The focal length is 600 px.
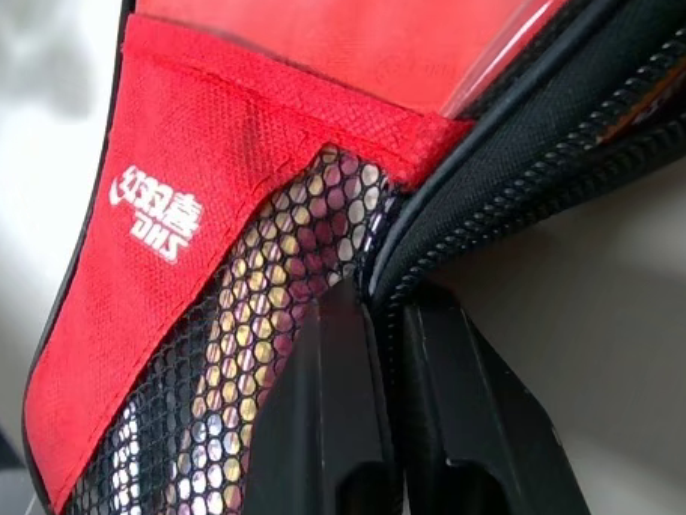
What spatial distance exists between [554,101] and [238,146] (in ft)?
0.20

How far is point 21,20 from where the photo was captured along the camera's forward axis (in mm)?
268

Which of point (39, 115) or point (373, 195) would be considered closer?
point (373, 195)

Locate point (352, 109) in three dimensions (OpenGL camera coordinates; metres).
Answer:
(0.002, 0.024, -0.094)

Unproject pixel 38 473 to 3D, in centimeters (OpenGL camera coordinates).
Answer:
(-8.7, -6.2, -16.7)

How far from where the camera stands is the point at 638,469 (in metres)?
0.09

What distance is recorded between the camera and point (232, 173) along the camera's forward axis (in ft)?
0.36

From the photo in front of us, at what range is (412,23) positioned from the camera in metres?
0.09

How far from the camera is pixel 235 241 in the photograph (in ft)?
0.35

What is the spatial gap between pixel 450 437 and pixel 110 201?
0.11 metres

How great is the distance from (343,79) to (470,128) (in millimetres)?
32

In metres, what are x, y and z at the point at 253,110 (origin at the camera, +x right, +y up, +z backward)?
(-0.017, 0.027, -0.110)

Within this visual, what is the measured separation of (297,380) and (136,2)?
135mm

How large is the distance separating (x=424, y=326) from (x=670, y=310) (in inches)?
1.69

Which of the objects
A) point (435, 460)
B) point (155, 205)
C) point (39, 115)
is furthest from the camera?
point (39, 115)

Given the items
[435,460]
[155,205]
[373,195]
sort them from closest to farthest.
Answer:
[435,460] → [373,195] → [155,205]

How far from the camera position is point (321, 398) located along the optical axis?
0.213ft

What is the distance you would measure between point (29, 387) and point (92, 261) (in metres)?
0.06

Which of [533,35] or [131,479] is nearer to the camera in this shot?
[533,35]

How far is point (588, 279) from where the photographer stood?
0.10 m

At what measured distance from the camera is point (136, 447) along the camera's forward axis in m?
0.12

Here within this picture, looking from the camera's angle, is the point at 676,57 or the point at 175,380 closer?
the point at 676,57

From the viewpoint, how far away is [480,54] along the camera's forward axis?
0.08 metres
